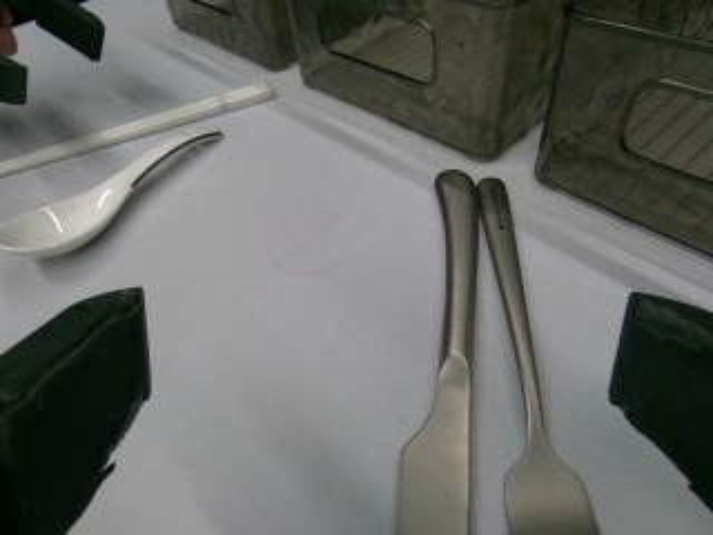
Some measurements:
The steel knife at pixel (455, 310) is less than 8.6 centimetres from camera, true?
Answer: No.
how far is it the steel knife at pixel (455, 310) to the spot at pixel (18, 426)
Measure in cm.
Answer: 15.3
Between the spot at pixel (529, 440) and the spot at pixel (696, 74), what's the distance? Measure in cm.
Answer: 12.8
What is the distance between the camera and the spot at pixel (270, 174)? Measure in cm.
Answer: 25.8
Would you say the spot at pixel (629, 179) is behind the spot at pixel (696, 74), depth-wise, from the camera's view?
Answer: Yes.
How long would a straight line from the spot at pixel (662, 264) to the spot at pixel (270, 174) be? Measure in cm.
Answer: 18.3
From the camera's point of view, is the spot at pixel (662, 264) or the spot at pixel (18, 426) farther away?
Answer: spot at pixel (662, 264)
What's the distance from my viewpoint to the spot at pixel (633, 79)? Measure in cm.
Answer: 17.5
